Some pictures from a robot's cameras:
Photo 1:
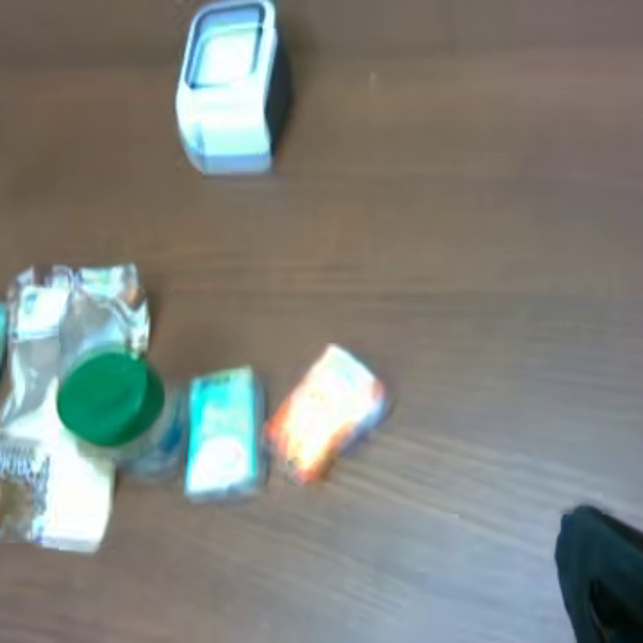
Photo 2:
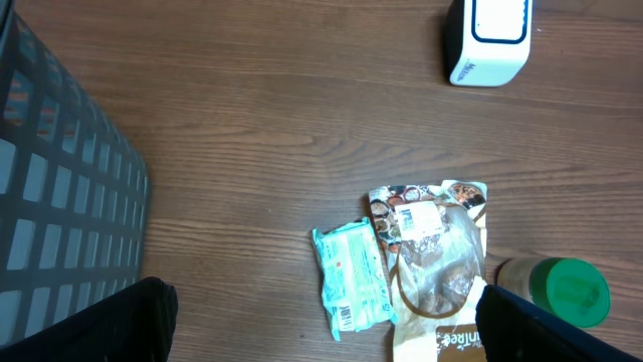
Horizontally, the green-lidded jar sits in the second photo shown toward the right.
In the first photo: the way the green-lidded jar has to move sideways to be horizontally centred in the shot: right.
